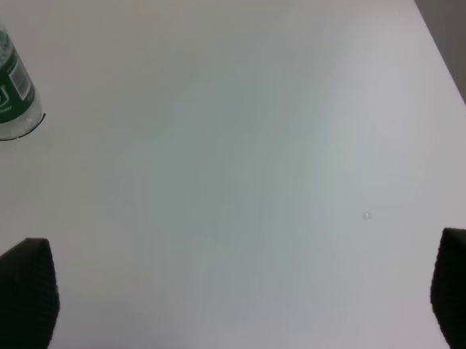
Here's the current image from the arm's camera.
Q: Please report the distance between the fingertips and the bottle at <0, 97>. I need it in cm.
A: ~34 centimetres.
